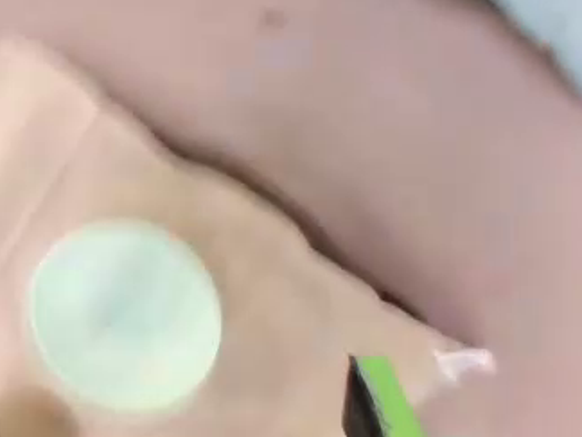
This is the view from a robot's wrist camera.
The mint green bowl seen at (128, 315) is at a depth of 36.2 centimeters.
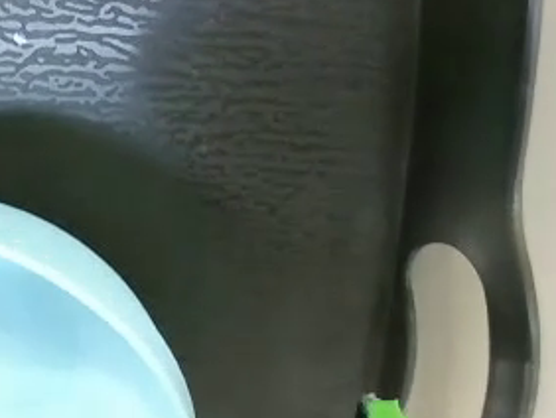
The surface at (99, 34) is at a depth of 15.1 centimeters.
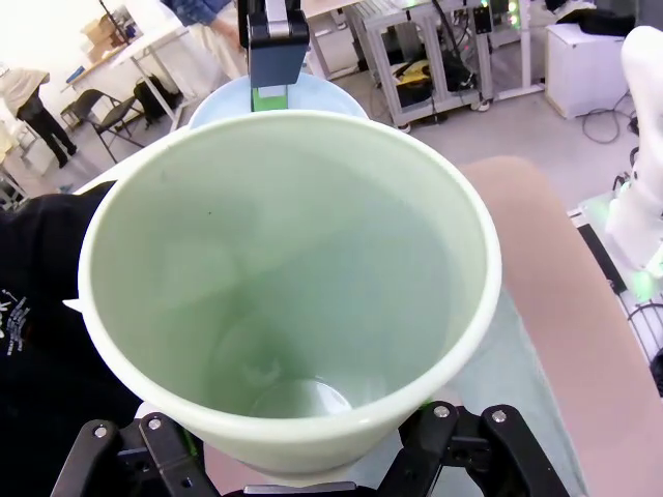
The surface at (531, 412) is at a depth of 34.7 centimeters.
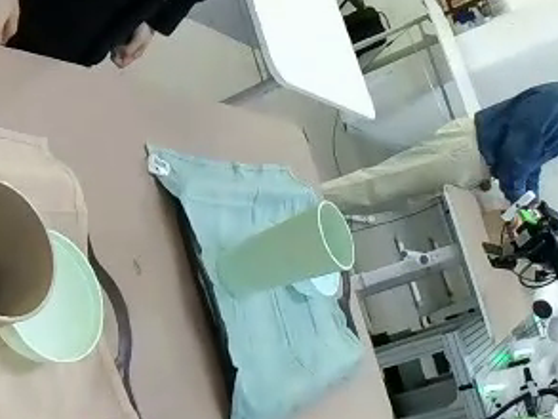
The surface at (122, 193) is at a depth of 76.4 centimeters.
